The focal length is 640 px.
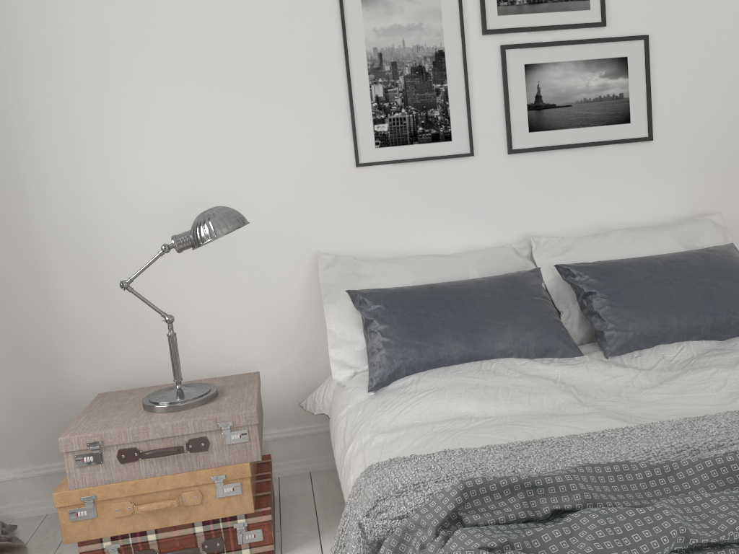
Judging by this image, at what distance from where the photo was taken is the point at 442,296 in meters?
2.45

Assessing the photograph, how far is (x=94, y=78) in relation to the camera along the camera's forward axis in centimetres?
265

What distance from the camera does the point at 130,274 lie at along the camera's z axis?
2760 mm

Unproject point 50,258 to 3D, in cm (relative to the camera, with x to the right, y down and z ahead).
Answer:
(-135, -8, 270)

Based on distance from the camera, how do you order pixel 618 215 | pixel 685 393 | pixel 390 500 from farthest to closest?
pixel 618 215 → pixel 685 393 → pixel 390 500

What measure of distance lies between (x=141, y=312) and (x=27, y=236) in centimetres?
56

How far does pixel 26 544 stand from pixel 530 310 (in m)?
2.18

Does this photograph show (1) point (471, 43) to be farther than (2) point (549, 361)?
Yes

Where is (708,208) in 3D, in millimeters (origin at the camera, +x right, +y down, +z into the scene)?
(1664, -338, 3143)

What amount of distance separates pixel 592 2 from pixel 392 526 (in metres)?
2.57

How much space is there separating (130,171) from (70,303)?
2.04 ft

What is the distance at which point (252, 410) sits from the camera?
2184 mm

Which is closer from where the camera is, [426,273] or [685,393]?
[685,393]

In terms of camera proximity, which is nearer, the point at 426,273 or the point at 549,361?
the point at 549,361

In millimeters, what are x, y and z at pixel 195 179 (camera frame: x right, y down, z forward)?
(-751, -421, 2758)

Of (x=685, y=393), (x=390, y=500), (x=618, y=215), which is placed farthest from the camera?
(x=618, y=215)

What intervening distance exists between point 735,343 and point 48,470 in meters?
2.86

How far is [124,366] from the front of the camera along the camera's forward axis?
2801mm

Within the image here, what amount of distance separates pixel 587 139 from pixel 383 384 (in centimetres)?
159

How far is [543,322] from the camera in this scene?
2.38m

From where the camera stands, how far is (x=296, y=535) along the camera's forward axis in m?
2.41

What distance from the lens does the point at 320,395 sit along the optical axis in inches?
105

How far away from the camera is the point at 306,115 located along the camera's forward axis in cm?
280
